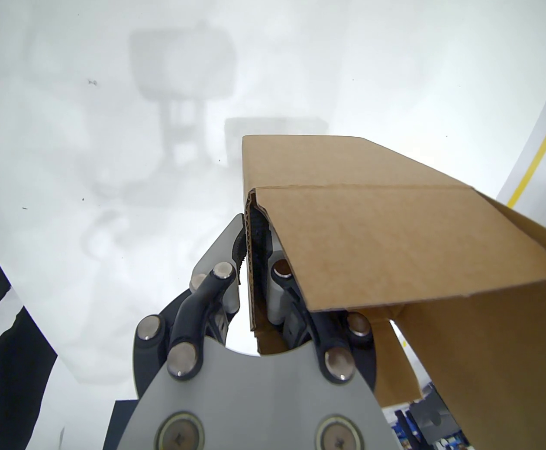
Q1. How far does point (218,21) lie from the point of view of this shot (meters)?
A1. 0.126

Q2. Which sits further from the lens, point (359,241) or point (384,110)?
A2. point (384,110)

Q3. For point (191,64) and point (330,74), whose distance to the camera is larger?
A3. point (330,74)

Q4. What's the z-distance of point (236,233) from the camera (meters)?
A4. 0.113

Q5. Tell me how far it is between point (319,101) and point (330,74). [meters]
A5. 0.021

